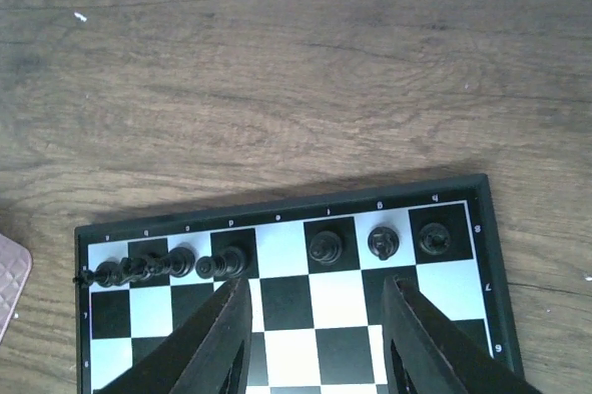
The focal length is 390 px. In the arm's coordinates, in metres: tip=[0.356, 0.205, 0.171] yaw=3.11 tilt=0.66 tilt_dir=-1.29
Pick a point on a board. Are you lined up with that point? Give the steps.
Board: pixel (317, 331)
Where the gripper would land if lowered straight down: (371, 263)
Gap right in the image ≈ -0.033 m
Gap up in the image ≈ -0.040 m
Image right, in the arm's axes = (cos(yaw), sin(yaw)) = (cos(3.11), sin(3.11)) = (-1.000, 0.032)
Image up, in the arm's axes = (-sin(yaw), cos(yaw)) = (-0.032, -1.000)
Move = gap right × image right + gap up × image up = -0.033 × (-1.000, 0.032) + (-0.040) × (-0.032, -1.000) = (0.034, 0.039) m
New position = tip + move = (0.356, 0.205) + (0.034, 0.039) = (0.390, 0.244) m
Distance to move = √(0.034² + 0.039²) = 0.052 m
Lined up (within 0.02 m)? 0.052 ≥ 0.02, so no
